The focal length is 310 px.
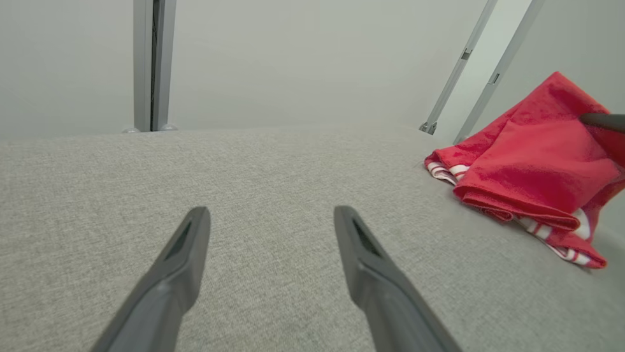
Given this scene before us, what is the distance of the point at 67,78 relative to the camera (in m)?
0.432

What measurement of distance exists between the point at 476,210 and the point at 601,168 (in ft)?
0.399

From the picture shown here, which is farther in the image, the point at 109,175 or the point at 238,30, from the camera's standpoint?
the point at 238,30

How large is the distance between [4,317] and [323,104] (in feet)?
2.609

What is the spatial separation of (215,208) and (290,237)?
53 millimetres

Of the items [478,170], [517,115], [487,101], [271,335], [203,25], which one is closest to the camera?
[271,335]

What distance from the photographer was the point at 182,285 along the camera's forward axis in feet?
0.237

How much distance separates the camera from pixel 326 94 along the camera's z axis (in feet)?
2.736

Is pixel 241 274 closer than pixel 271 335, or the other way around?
pixel 271 335

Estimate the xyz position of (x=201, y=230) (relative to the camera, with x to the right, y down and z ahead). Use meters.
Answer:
(-0.032, 0.016, 0.087)

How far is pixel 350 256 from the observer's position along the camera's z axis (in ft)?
0.288

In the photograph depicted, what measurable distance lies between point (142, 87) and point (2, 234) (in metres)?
0.452

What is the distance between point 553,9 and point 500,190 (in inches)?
36.79

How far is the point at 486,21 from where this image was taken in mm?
1092

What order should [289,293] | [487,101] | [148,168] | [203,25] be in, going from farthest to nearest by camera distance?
[487,101], [203,25], [148,168], [289,293]

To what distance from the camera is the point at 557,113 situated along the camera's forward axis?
0.354 meters

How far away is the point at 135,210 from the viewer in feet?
0.578

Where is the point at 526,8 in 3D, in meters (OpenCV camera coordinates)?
(0.637, -0.499, 0.999)

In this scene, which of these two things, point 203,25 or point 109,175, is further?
point 203,25

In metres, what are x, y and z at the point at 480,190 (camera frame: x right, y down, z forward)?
(0.163, 0.015, 0.319)

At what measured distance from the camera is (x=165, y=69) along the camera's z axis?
21.16 inches

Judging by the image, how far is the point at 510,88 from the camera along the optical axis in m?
1.040

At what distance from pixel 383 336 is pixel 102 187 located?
194 millimetres
